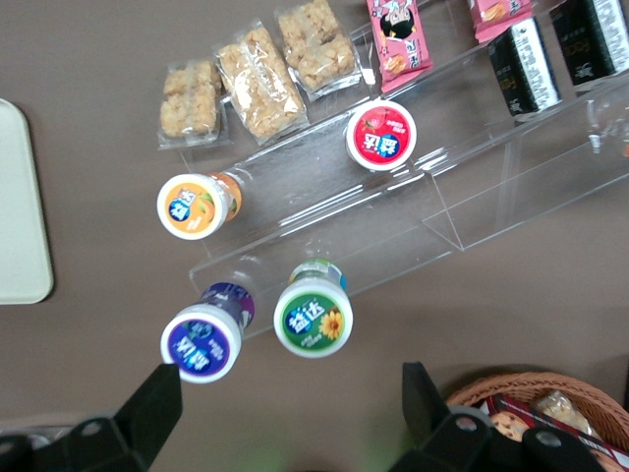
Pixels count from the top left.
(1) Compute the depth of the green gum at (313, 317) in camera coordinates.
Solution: ~26.2 centimeters
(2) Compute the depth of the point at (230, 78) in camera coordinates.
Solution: ~42.1 centimeters
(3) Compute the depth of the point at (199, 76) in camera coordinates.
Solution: ~42.7 centimeters
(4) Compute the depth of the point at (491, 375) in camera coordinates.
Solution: ~51.0 centimeters
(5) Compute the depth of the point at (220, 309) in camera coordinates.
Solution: ~28.0 centimeters
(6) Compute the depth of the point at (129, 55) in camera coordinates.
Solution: ~45.6 centimeters
